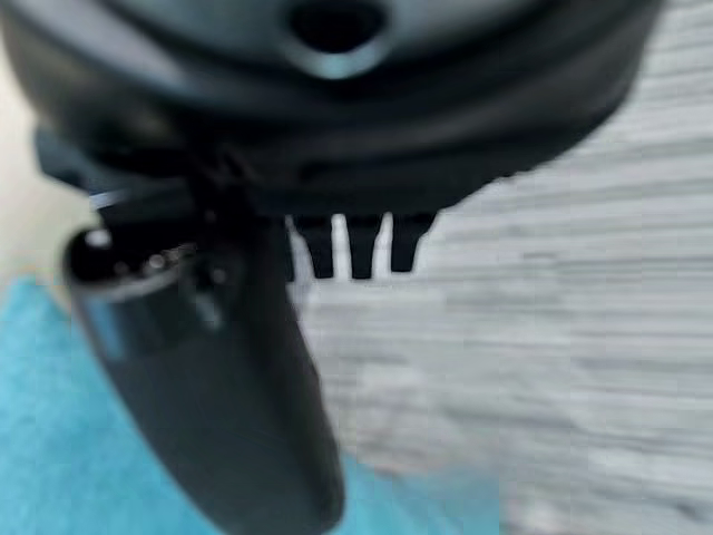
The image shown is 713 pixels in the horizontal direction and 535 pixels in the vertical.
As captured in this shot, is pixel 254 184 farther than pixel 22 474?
No

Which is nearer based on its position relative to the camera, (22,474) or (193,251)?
(193,251)

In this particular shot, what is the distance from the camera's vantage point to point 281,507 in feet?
0.33

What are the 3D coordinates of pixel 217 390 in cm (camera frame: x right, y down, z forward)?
(-3.0, 2.4, 7.2)

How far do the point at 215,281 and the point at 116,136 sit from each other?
2.8cm

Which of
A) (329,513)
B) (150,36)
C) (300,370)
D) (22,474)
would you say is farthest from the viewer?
(22,474)

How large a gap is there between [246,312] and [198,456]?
0.135 ft

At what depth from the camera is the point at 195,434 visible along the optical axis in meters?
0.08

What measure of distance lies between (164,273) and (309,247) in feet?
0.18

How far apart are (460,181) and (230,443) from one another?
0.08 meters

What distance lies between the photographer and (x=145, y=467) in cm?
21.1

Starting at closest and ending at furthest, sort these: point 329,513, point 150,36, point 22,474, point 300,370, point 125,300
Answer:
point 150,36, point 125,300, point 300,370, point 329,513, point 22,474

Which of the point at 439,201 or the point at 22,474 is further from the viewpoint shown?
the point at 22,474

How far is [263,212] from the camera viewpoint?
0.225 feet

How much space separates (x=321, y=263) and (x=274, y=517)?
8.0cm

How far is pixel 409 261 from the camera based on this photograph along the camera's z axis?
0.13 meters

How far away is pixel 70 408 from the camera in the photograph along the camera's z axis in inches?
8.12

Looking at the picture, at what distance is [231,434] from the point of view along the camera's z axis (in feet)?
0.26

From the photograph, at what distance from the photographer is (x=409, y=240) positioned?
0.12 metres

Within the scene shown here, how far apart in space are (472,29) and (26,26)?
0.05m

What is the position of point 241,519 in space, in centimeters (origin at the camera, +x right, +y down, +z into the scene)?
(-3.3, 7.0, 9.8)

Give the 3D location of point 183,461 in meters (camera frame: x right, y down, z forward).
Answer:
(-0.042, 0.044, 0.082)

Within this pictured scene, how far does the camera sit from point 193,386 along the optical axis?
70 mm
